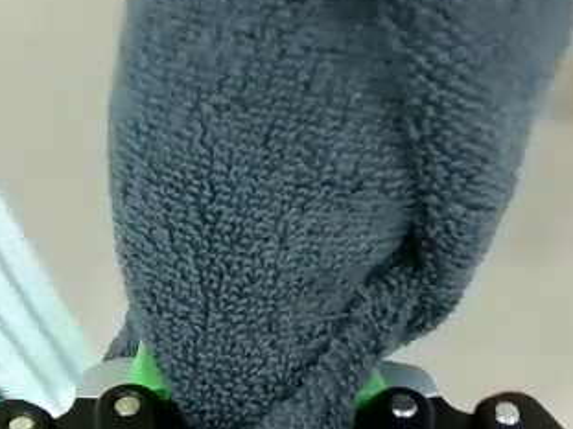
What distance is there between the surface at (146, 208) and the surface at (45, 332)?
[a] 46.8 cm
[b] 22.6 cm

a

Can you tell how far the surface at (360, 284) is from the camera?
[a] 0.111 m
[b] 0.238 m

a

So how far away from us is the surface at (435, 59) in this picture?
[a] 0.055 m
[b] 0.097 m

b

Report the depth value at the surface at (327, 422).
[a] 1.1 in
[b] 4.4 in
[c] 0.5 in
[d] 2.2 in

b

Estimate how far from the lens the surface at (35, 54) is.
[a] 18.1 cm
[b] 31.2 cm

b

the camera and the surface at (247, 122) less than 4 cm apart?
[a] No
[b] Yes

a

